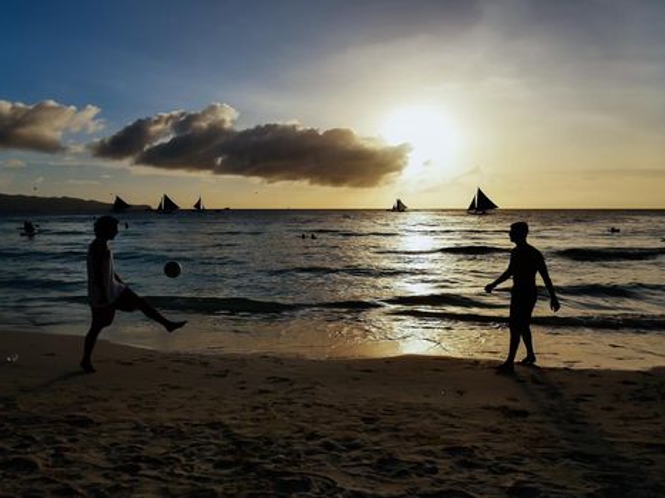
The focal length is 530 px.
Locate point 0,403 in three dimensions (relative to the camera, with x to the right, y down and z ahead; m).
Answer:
(-3.70, 1.73, 5.92)

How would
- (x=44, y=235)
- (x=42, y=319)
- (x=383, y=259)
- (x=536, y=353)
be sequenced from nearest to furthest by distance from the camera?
(x=536, y=353), (x=42, y=319), (x=383, y=259), (x=44, y=235)

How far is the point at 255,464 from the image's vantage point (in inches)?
169

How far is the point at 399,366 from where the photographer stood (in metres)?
8.41

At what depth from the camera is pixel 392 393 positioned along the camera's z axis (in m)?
6.78

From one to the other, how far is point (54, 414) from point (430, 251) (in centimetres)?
3762

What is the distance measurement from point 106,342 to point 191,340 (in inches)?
63.6

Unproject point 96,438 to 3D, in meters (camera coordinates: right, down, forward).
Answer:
(-2.15, 1.73, 4.82)

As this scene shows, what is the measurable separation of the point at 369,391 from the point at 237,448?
8.45 ft

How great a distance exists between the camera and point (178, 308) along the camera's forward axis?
50.0 ft

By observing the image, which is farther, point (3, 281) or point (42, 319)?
point (3, 281)

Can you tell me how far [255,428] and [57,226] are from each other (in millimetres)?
80919

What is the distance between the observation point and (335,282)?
22.0 meters

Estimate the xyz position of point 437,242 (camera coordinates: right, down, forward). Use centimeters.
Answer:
(1030, -61, 5156)

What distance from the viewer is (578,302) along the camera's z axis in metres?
17.2

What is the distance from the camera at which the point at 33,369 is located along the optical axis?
769 centimetres

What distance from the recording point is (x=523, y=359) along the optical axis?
908cm

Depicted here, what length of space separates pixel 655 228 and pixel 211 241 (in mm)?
65016

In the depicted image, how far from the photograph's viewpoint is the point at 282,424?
536 centimetres

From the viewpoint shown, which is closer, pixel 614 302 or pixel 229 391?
pixel 229 391

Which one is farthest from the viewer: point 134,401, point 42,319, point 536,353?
point 42,319

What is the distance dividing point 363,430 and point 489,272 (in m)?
23.0

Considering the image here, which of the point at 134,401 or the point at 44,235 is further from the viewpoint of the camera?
the point at 44,235
